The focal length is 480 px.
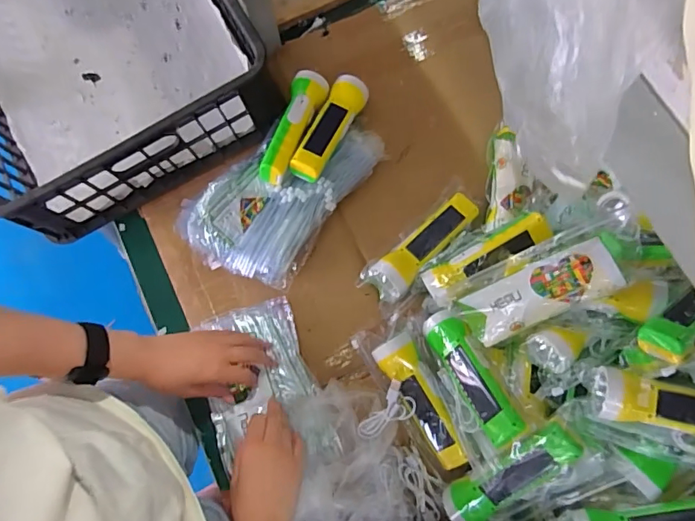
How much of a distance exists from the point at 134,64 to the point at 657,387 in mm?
851

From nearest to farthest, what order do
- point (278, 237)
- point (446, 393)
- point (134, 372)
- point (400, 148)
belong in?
1. point (134, 372)
2. point (446, 393)
3. point (278, 237)
4. point (400, 148)

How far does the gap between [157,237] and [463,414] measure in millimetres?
483

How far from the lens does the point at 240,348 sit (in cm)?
58.0

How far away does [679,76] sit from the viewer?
15.0 centimetres

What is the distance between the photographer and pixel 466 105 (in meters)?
0.724

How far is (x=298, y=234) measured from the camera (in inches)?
25.83

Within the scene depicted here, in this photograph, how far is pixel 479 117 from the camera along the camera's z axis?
2.341ft

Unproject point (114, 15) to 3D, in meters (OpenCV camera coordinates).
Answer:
(-0.388, -0.407, 0.801)

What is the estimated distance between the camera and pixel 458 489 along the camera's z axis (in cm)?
56.0

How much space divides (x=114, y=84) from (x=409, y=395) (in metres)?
0.659

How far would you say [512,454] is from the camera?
19.99 inches

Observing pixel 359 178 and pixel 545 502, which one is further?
pixel 359 178

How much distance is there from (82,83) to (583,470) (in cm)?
87.6

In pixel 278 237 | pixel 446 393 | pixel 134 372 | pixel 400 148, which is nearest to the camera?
pixel 134 372

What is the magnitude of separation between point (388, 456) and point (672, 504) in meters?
0.294

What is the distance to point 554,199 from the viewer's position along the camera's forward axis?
2.120ft

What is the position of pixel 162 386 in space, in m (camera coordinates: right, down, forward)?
(-0.205, 0.140, 0.533)

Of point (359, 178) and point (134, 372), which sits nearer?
point (134, 372)

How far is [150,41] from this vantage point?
79.0 centimetres

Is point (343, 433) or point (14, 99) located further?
point (14, 99)

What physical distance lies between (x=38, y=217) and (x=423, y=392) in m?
0.553

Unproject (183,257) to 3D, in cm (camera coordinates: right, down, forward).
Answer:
(-23.6, -0.4, 69.2)
